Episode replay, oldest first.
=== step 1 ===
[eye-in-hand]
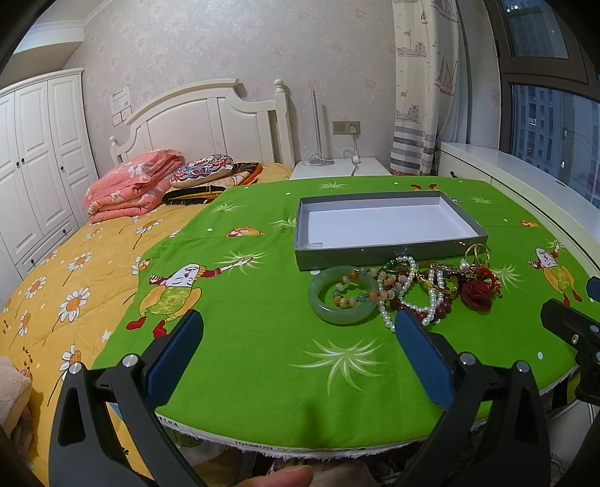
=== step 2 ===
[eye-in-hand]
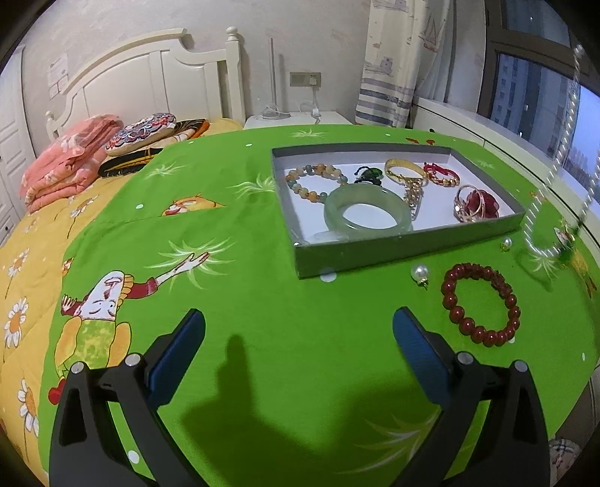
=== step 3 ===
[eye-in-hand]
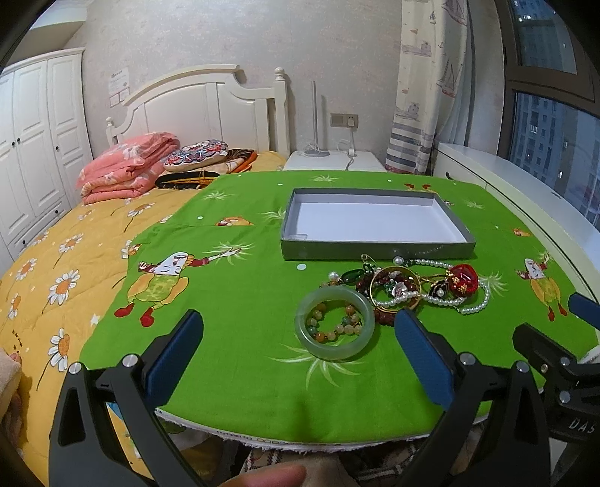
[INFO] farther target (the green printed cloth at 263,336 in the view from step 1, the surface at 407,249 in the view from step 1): The surface at 407,249 in the view from step 1
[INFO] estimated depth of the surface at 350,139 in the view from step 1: 134.7 centimeters
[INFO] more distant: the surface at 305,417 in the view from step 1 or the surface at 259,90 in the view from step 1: The surface at 259,90 in the view from step 1
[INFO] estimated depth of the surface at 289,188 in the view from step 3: 51.6 centimeters
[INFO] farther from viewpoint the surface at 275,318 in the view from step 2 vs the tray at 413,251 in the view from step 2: The tray at 413,251 in the view from step 2
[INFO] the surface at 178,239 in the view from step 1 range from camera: 41.1 centimeters
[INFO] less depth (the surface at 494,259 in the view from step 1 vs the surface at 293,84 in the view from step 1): The surface at 494,259 in the view from step 1
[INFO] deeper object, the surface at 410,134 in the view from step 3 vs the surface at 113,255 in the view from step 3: The surface at 410,134 in the view from step 3
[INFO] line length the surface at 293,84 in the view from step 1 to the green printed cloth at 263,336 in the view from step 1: 145.5 centimeters
